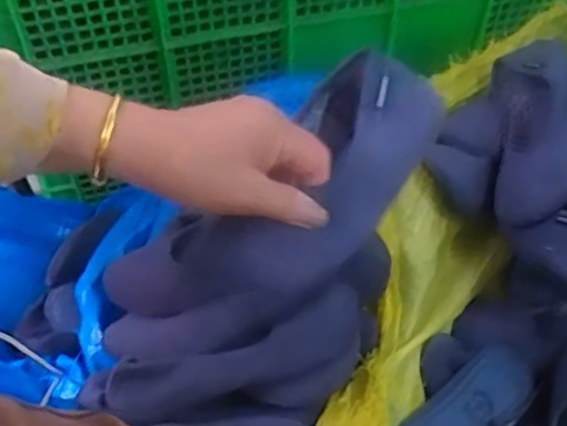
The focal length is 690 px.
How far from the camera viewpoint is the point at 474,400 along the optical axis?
704mm

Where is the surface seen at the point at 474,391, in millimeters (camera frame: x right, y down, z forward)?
(203, 188, 710)

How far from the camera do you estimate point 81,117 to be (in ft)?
1.319

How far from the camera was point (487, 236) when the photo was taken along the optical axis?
89.6 cm

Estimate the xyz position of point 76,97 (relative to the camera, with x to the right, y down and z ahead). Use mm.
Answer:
(-116, -64, 404)

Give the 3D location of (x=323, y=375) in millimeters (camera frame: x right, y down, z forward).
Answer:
(41, 162, 673)

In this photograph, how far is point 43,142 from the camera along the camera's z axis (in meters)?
0.392

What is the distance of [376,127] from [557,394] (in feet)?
1.393

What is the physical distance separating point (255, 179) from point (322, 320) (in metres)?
0.324

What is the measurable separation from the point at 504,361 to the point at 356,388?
0.550 ft

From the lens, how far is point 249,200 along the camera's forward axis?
0.414 metres

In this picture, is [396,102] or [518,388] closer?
[396,102]

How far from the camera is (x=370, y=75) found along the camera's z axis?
1.683 feet

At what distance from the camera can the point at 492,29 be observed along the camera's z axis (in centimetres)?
105.2

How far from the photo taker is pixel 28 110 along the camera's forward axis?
0.386 m

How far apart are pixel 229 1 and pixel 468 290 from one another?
454mm

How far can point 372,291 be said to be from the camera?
787 mm

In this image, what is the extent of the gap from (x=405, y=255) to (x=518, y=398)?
7.78 inches
